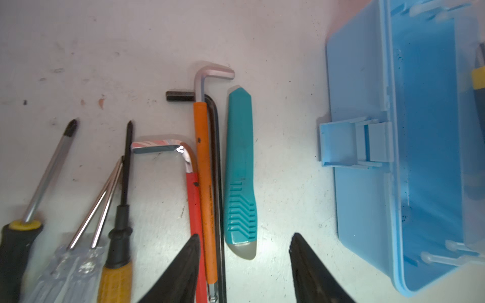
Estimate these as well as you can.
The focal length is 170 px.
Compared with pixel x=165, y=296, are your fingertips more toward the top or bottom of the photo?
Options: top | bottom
top
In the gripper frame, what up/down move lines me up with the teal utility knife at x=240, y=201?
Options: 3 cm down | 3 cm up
3 cm down
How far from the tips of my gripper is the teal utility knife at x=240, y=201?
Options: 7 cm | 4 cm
7 cm
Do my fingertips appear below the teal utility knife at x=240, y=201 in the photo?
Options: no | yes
yes
